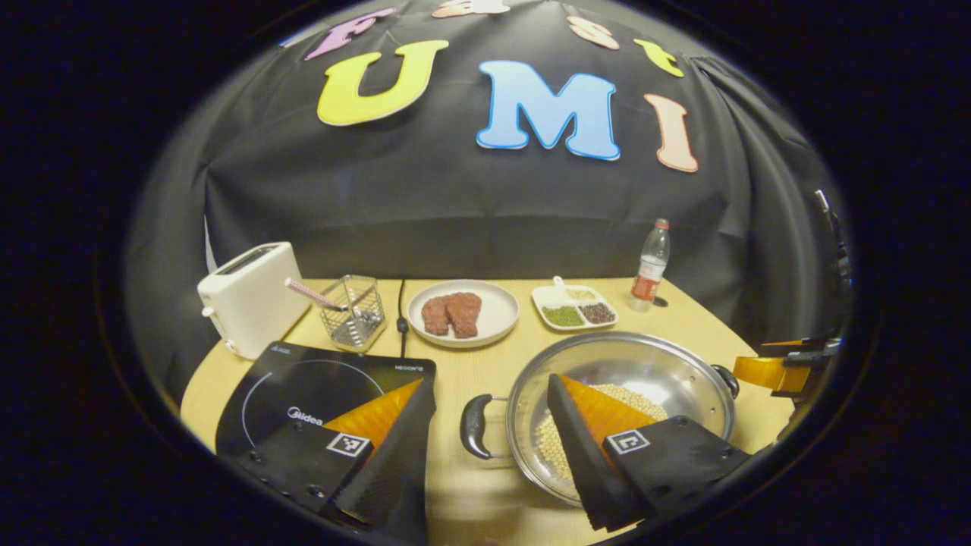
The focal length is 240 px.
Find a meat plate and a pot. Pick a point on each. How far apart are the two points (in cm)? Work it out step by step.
Meat plate: at (497, 319), depth ≈ 45.9 cm
Pot: at (635, 361), depth ≈ 28.5 cm
Gap across the image ≈ 20.1 cm
Depth gap = 45.9 - 28.5 = 17.4 cm
Straight-line distance = √(gap across the image² + depth gap²) = √(20.1² + 17.4²) = 26.6 cm
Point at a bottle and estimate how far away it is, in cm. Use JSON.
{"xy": [655, 251], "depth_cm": 43.0}
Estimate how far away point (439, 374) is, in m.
0.329
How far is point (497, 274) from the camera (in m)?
0.626
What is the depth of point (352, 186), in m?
0.497
